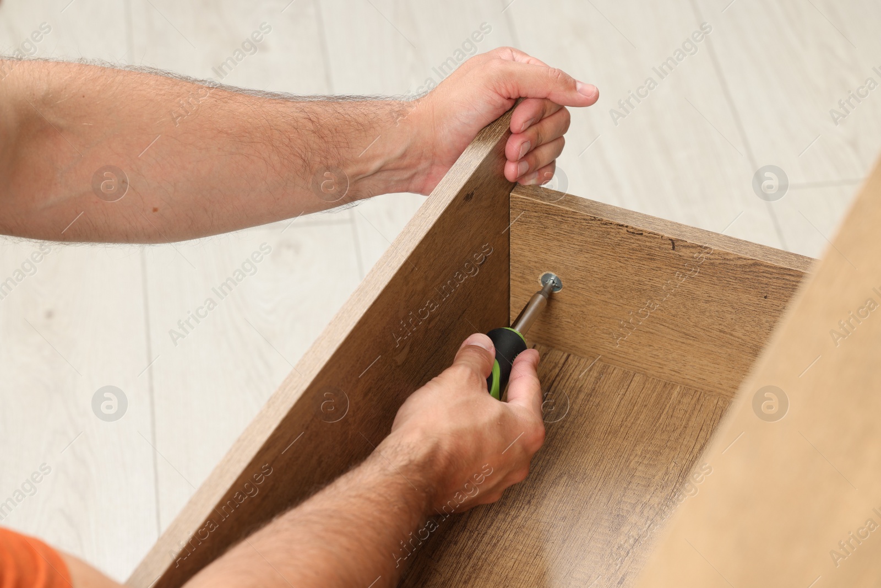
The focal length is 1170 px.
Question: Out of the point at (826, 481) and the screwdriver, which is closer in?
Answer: the point at (826, 481)

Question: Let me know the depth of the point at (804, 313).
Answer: 513mm

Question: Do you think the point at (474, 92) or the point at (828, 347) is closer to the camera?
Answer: the point at (828, 347)

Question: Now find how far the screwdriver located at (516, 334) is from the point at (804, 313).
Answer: 433mm

